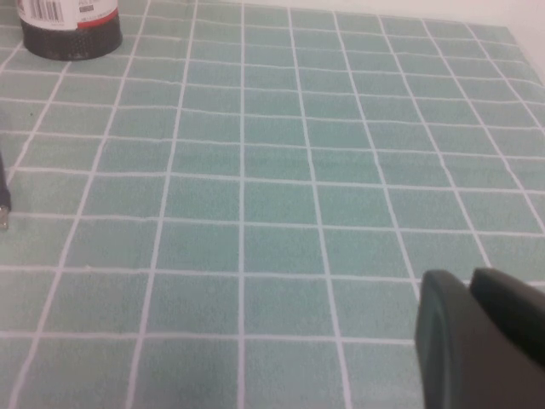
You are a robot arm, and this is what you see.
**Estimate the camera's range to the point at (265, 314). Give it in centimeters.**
27

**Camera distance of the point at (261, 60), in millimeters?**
475

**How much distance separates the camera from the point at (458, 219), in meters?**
0.34

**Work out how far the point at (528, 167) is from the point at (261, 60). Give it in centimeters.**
24

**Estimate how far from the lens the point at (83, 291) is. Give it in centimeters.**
27

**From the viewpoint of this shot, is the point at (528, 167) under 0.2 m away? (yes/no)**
No.

